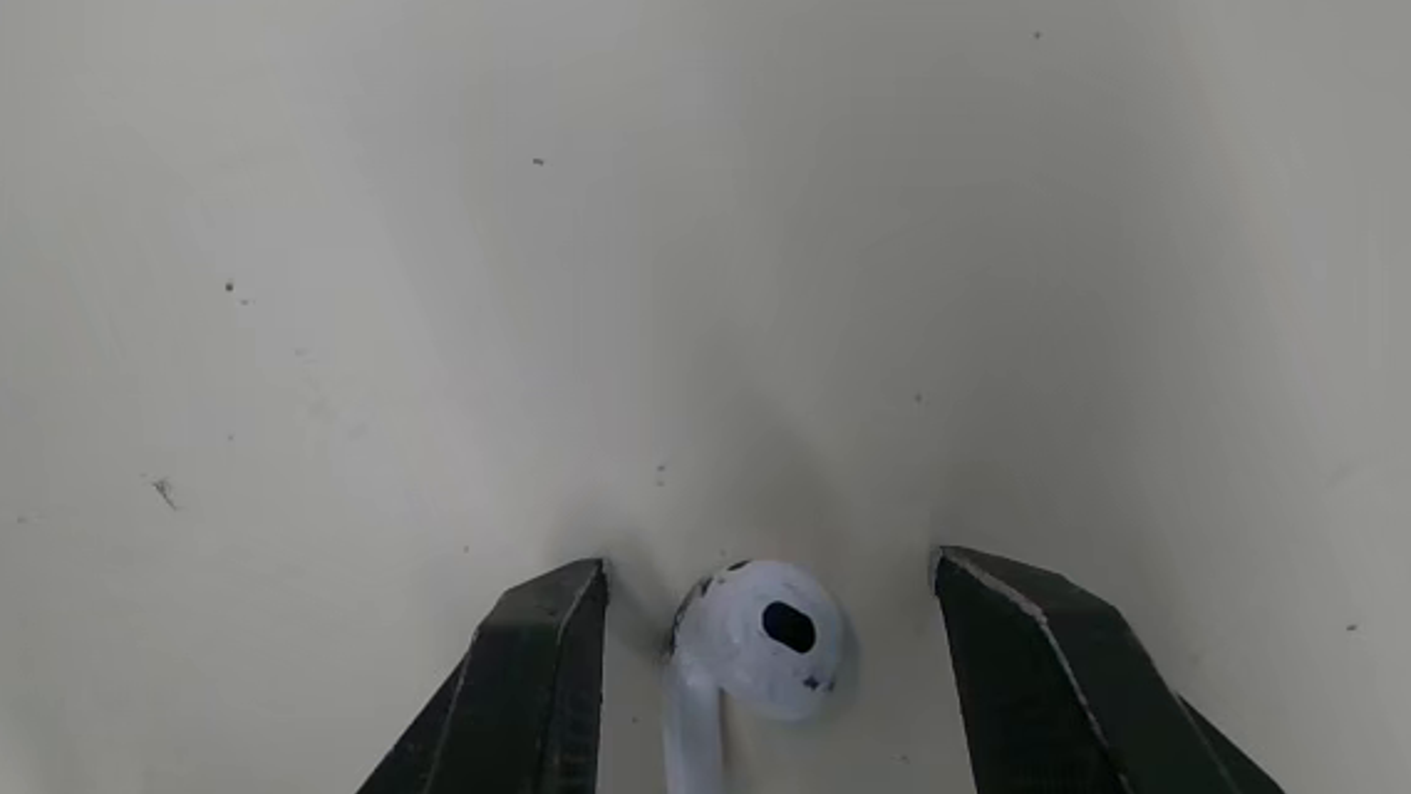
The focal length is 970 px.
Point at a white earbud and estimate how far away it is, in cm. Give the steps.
Position in the image: (742, 666)
Edge pixels: (665, 746), (819, 585)
Size in the image = sqrt((819 - 665)^2 + (746 - 585)^2) = 223 px
Real size ≈ 2.4 cm
Depth = focal length * real size / size in the image = 970 * 2.4 / 223 = 10.4 cm
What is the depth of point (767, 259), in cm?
9.7
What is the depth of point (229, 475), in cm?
10.3
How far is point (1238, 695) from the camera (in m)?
0.105
